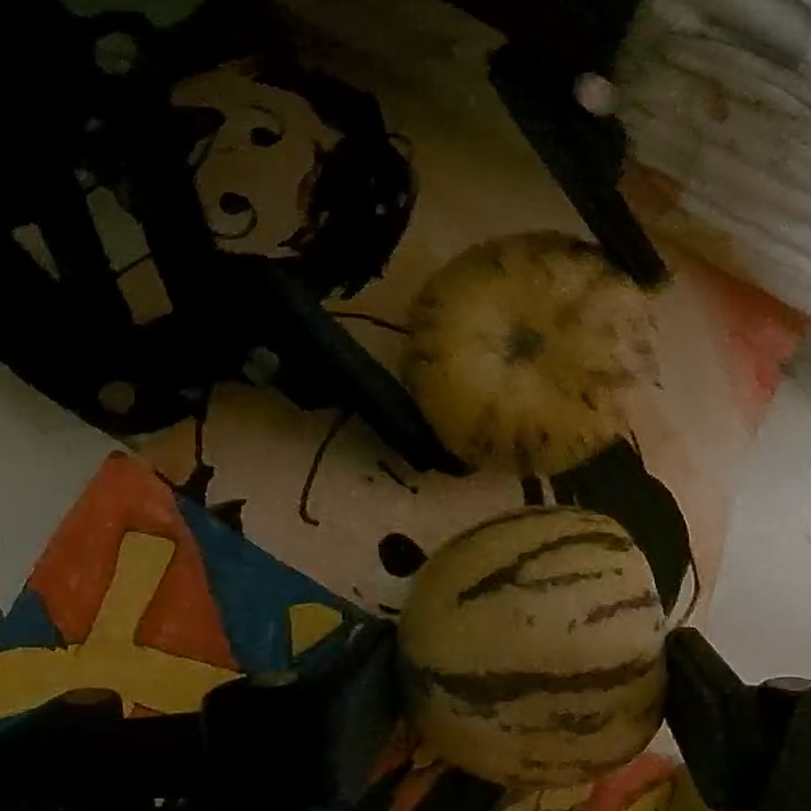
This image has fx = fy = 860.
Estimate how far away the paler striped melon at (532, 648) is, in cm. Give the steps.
Real span ≈ 4.8 cm
Edge pixels: (532, 508), (532, 786)
Span in the image = 786 - 508 = 278 px
Depth = focal length × real span / span in the image = 860 × 4.8 / 278 = 14.8 cm
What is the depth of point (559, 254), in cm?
16.6
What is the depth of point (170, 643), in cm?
14.7
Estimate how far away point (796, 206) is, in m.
0.187
